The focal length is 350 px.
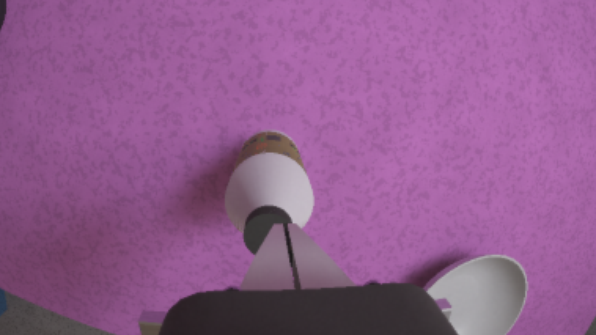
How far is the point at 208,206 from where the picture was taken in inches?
15.63

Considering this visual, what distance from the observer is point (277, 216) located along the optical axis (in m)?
0.201

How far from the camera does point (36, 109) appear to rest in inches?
13.73

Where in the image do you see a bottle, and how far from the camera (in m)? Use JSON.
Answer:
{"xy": [268, 187], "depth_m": 0.230}

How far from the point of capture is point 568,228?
0.455 meters

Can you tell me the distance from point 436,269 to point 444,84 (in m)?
0.242

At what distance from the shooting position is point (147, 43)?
343 millimetres

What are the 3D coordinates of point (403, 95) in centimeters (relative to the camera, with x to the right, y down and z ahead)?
(11.9, -8.0, 38.0)

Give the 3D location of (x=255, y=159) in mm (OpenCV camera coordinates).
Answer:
(-31, -6, 254)

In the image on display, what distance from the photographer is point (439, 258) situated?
44.1cm

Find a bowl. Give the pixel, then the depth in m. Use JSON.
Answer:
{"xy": [481, 298], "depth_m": 0.462}

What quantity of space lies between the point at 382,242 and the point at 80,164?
1.256 feet

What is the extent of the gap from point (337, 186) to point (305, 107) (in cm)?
9.6

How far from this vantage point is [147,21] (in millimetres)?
337

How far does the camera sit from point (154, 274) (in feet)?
1.366
